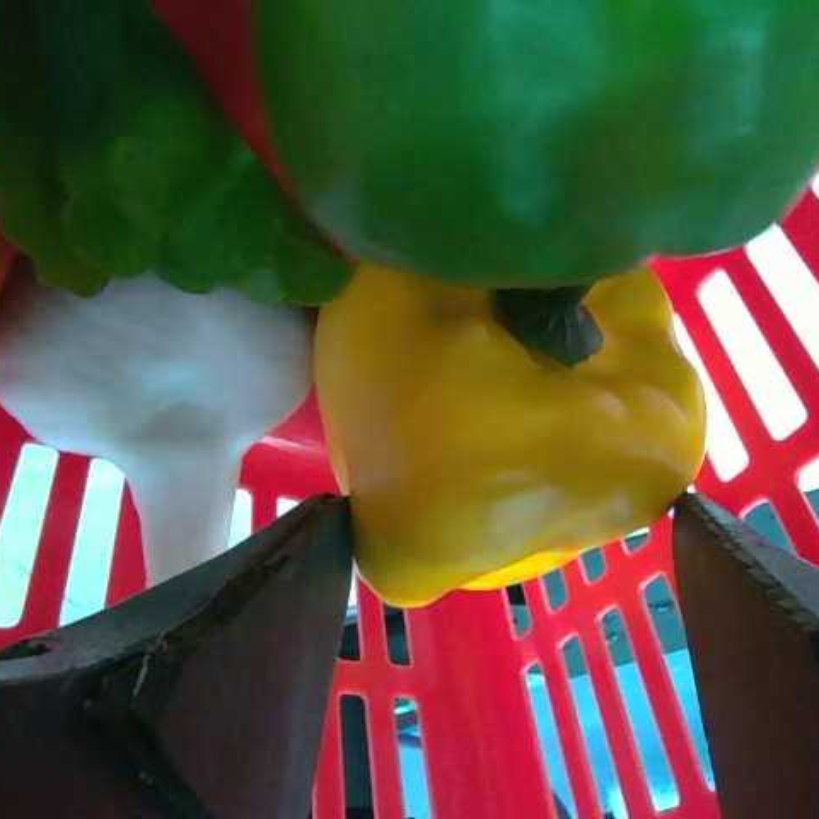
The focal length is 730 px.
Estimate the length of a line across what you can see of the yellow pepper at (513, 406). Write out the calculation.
Real span ~ 6.9 cm
Edges: (329, 449), (692, 366)
Apparent span = sqrt((692 - 329)**2 + (449 - 366)**2) = 372 px
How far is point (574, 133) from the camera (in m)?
0.073
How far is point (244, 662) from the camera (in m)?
0.088
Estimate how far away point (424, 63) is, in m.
0.068
